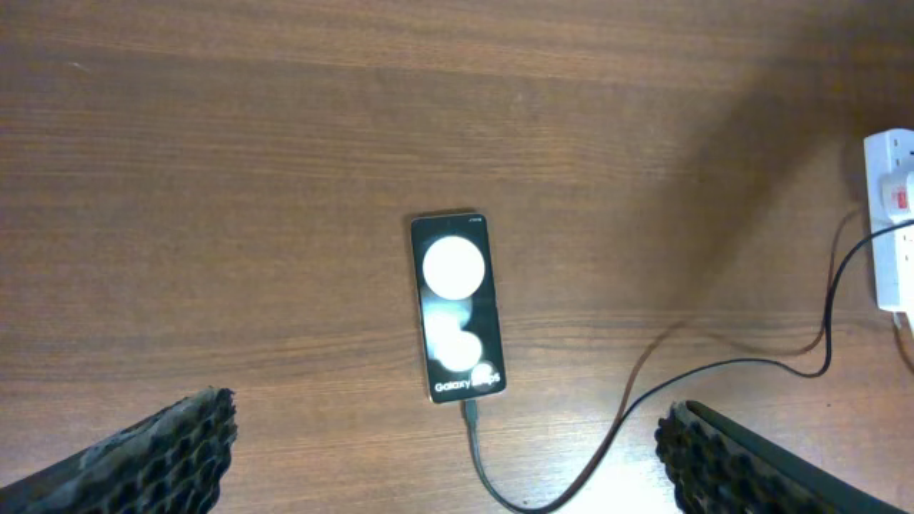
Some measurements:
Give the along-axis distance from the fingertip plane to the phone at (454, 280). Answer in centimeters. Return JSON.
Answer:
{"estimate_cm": 29.7}
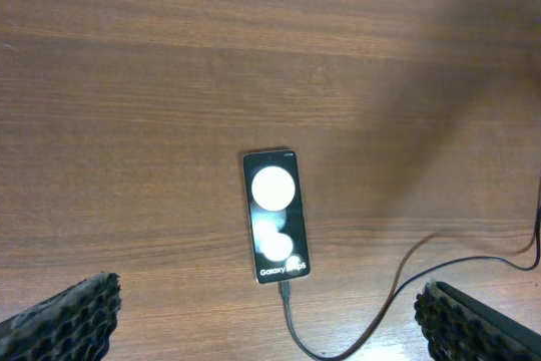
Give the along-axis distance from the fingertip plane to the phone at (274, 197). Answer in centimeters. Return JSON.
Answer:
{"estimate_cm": 29.7}
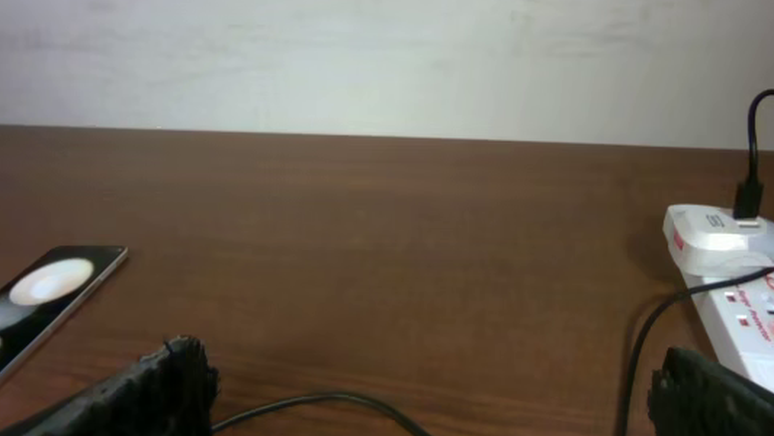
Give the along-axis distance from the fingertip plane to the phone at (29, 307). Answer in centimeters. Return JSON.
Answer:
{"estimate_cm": 21.2}
